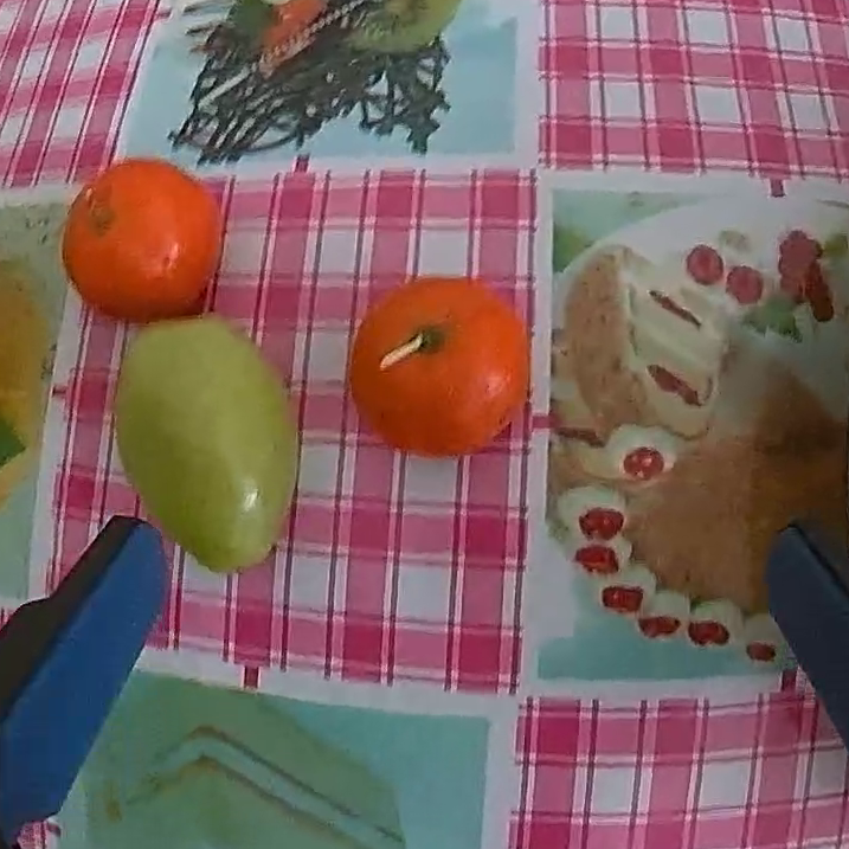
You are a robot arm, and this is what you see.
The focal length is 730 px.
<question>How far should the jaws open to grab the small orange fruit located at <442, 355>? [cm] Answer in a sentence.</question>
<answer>I'd estimate 3.5 centimeters.</answer>
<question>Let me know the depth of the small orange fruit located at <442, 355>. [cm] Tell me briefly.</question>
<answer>Estimated at 13.5 centimeters.</answer>
